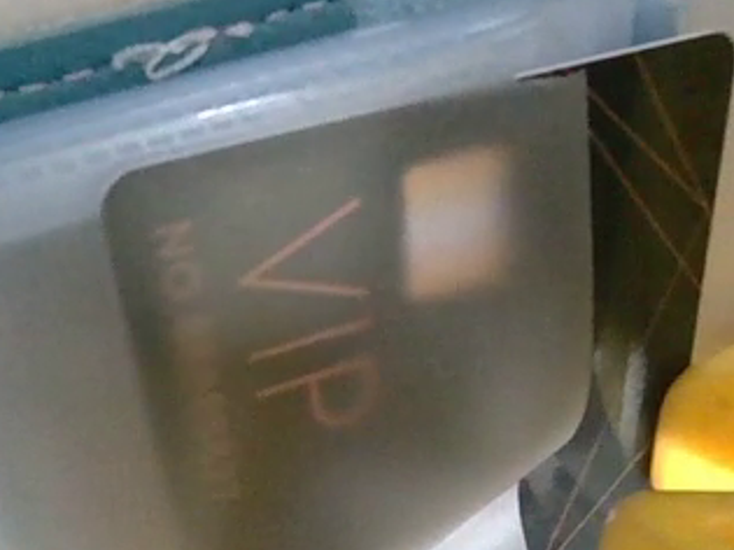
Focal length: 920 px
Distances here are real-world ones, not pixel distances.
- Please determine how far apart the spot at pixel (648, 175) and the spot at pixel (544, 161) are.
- About 1.1 cm.
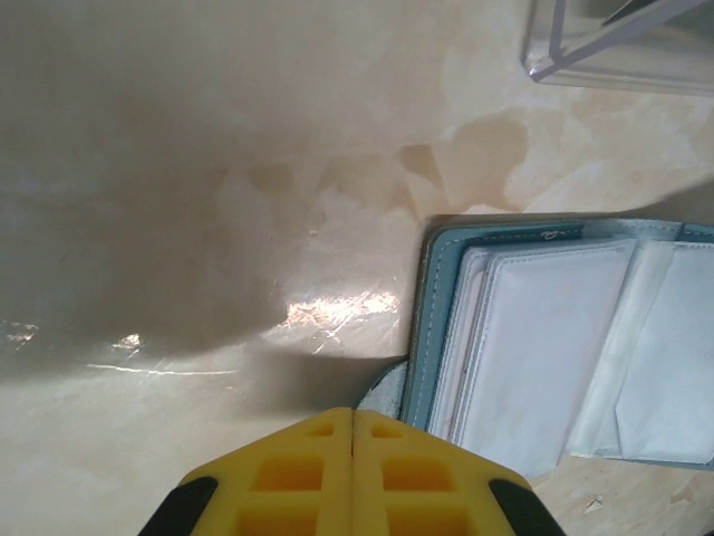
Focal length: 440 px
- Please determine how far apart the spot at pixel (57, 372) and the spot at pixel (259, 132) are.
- About 6.7 cm.
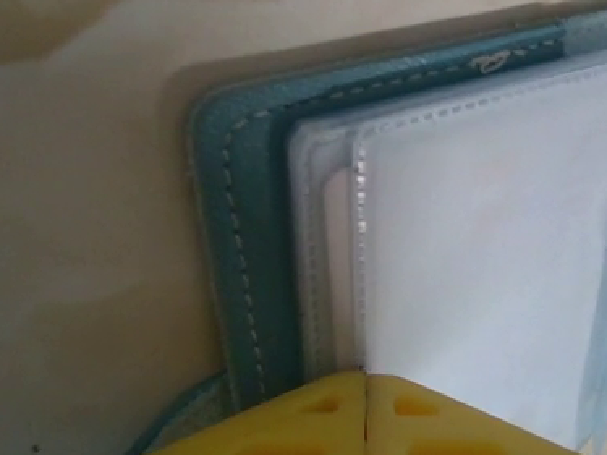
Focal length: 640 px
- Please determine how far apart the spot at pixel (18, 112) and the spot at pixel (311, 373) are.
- About 5.1 cm.
